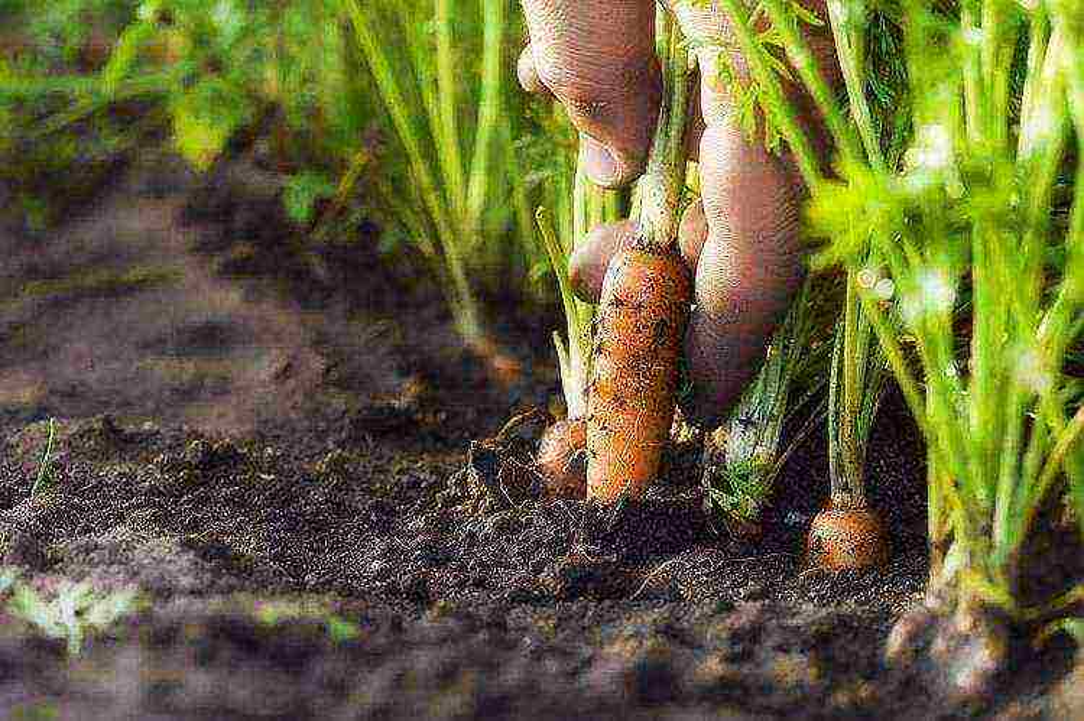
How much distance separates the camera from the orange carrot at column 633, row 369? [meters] 0.604 m.
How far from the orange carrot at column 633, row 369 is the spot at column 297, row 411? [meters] 0.178 m.
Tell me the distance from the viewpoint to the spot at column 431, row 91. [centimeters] 78.4 cm.
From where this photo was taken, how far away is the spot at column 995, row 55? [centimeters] 49.4 cm.
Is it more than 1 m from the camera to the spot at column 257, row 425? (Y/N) N.
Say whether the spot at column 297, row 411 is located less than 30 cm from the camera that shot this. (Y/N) N.
